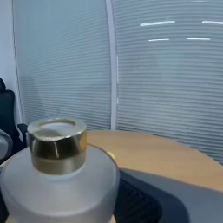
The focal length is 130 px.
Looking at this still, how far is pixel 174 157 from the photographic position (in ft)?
2.10

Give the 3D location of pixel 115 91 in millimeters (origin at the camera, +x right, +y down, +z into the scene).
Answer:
(26, -134, 908)

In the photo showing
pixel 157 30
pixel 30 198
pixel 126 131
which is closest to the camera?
pixel 30 198

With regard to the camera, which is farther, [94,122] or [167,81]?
[94,122]

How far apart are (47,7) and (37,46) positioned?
0.37m

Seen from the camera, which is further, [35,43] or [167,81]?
[35,43]

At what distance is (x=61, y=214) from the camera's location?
5.6 cm

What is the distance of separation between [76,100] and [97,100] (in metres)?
0.18

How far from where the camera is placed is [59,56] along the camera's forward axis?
0.96 metres

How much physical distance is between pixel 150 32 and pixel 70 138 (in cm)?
87.9

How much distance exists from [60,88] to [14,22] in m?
0.99

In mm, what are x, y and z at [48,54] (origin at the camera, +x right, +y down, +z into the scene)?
(-522, -498, 979)

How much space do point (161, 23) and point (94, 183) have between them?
2.960ft

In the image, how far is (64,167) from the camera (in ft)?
0.21

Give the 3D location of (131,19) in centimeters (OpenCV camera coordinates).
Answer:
(16.2, -56.4, 75.3)

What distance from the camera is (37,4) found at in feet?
2.81

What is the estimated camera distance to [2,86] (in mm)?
1065

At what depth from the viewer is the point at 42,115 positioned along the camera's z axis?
1.17 m

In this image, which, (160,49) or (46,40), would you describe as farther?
(46,40)

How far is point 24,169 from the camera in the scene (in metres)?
0.07

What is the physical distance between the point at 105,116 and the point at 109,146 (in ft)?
1.01

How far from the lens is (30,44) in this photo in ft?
3.27

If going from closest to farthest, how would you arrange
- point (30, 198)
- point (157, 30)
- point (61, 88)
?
point (30, 198) → point (157, 30) → point (61, 88)
